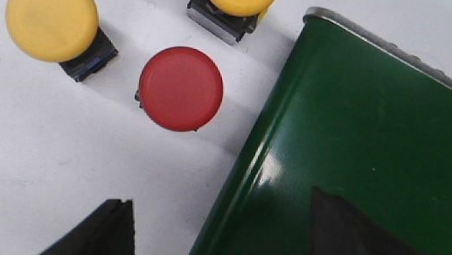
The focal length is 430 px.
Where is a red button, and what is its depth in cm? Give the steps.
Pixel: (180, 83)
Endpoints: (180, 46), (180, 131)
Apparent size = 131 − 46 = 85 px
Actual size ≈ 3.8 cm
Distance = focal length × actual size / apparent size = 430 × 3.8 / 85 = 19.2 cm
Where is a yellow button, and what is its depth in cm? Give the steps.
Pixel: (52, 13)
Endpoints: (6, 17), (97, 17)
Apparent size = 97 − 6 = 91 px
Actual size ≈ 3.8 cm
Distance = focal length × actual size / apparent size = 430 × 3.8 / 91 = 18.0 cm
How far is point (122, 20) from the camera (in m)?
0.265
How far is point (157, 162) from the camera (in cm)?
26.6
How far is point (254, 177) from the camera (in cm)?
20.3
